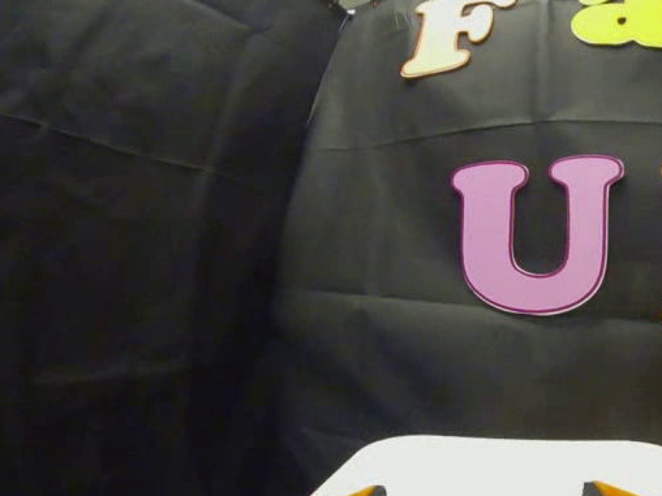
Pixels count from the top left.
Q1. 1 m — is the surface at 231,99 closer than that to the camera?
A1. Yes

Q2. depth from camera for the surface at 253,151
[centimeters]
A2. 83.1

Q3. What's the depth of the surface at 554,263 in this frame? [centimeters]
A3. 56.3

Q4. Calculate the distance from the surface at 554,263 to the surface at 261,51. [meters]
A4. 0.762

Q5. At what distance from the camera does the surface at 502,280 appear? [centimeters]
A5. 62.2

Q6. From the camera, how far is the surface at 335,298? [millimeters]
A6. 859

